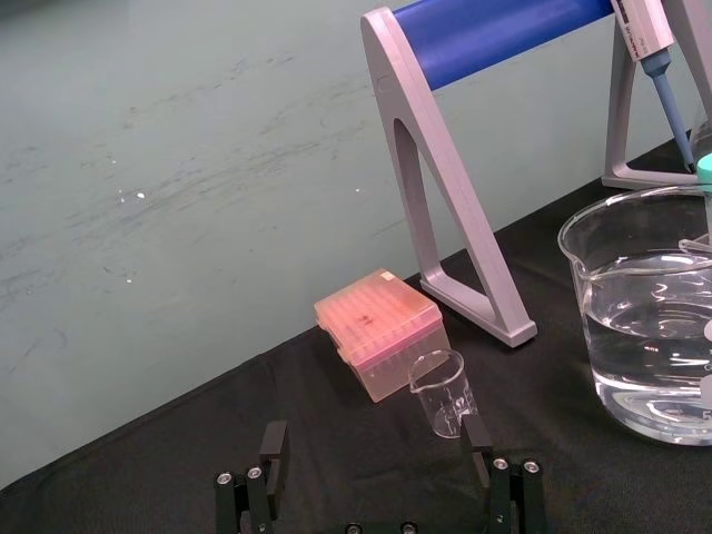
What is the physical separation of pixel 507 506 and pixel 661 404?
0.418 feet

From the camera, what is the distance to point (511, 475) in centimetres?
14.1

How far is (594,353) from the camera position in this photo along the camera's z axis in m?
0.22

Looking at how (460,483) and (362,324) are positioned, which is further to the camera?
(362,324)

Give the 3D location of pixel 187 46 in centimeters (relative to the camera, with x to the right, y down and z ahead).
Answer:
(-21.1, -27.1, 53.6)

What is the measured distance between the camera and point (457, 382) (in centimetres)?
25.6

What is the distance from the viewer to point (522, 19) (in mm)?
307

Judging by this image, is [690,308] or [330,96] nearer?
[690,308]

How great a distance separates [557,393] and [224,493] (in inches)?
8.35

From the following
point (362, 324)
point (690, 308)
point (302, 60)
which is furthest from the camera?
point (302, 60)

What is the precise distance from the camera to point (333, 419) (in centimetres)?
33.1

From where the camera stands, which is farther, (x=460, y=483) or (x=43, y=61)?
(x=43, y=61)

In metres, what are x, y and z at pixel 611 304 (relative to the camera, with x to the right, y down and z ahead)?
(0.114, 0.017, 0.199)

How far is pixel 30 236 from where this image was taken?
558 millimetres

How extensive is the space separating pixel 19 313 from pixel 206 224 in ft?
0.91

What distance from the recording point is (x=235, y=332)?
71.0 centimetres

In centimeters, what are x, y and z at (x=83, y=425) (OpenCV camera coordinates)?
(-44.0, 25.3, 69.8)

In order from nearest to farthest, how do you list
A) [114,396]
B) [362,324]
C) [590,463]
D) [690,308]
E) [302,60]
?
[690,308] → [590,463] → [362,324] → [302,60] → [114,396]

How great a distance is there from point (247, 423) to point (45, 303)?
0.42 m

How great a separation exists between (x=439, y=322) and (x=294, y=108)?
1.374 ft

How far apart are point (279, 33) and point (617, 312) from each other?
0.54m

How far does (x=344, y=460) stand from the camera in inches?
11.64

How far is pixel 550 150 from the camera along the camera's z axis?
78.8 cm
